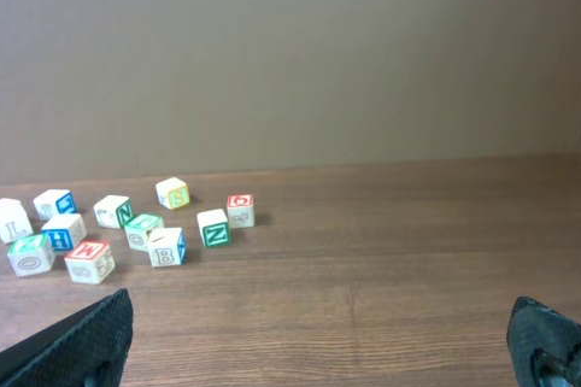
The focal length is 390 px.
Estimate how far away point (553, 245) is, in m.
0.433
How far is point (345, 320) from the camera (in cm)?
34.2
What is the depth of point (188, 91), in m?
0.571
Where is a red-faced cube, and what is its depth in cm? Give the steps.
Location: (89, 262)
Endpoints: (89, 241), (89, 283)
Size in pixels = 283 - 241 = 42 px
True size ≈ 4.2 cm
Distance from the camera = focal length × true size / size in pixels = 390 × 4.2 / 42 = 39.0 cm
